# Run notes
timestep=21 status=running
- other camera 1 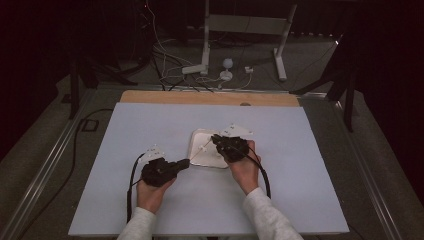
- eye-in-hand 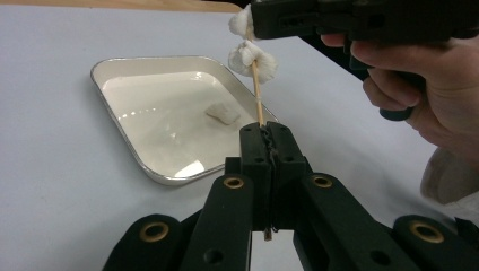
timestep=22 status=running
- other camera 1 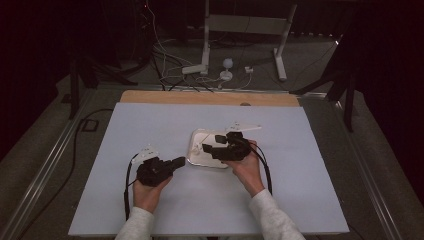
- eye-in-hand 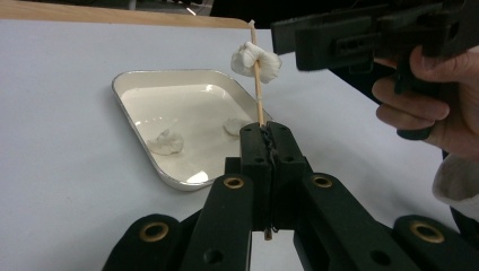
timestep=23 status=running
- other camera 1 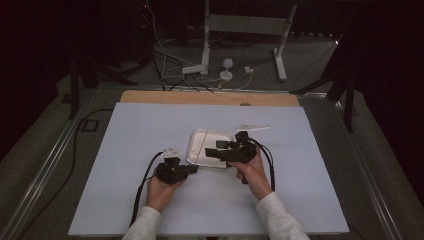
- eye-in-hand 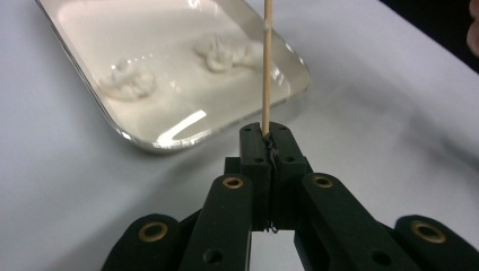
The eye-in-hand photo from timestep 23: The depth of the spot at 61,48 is 14.8cm.
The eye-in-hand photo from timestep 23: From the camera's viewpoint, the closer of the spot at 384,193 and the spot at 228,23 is the spot at 384,193.
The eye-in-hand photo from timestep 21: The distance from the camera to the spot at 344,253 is 5.0cm.
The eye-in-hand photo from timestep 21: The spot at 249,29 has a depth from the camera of 16.4cm.
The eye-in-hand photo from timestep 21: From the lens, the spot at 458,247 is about 5.1cm away.
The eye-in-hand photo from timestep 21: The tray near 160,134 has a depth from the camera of 21.3cm.
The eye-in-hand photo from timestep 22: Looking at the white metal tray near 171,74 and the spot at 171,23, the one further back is the spot at 171,23.
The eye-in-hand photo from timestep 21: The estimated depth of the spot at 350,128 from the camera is 35.2cm.
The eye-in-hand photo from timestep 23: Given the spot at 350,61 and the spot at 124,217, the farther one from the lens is the spot at 350,61.
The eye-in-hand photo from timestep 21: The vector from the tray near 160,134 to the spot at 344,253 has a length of 18.7cm.
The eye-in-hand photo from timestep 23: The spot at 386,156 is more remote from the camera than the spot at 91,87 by 7.9cm.
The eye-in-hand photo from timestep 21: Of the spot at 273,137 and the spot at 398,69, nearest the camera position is the spot at 273,137.
